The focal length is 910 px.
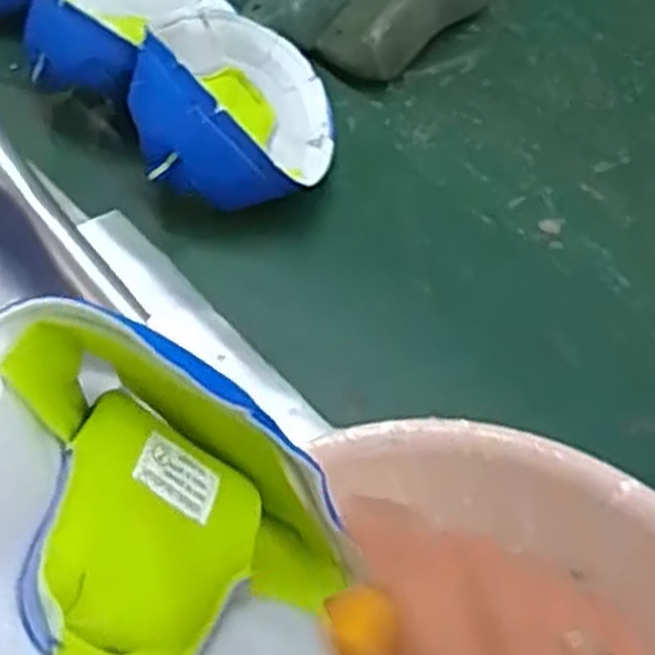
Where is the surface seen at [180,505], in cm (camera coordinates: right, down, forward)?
(-5.5, 6.4, 35.1)

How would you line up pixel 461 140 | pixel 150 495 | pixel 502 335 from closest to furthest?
pixel 150 495 < pixel 502 335 < pixel 461 140

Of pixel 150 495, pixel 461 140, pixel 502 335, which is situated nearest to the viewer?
pixel 150 495

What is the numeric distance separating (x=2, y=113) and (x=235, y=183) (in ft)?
0.960

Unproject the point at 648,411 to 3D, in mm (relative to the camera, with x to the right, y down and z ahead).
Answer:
(210, 50, 640)

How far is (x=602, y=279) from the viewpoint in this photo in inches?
27.91

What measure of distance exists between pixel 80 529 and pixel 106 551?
12mm

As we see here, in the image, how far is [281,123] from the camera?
778 millimetres

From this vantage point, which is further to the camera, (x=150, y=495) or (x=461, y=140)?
(x=461, y=140)

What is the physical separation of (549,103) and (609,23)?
0.128 meters

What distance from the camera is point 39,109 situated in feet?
2.694

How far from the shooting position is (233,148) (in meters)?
0.682

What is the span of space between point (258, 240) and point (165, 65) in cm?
15.7

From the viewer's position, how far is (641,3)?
2.894 ft

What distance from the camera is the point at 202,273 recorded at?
28.28 inches

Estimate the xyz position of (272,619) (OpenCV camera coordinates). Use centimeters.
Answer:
(-2.2, 10.6, 36.3)

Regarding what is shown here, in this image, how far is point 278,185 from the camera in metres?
0.693

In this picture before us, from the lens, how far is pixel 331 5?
0.827 meters

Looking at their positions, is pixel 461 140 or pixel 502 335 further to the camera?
pixel 461 140

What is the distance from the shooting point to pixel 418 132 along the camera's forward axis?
0.798 meters

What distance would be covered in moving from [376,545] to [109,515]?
130 millimetres

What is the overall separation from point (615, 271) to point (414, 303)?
6.05 inches
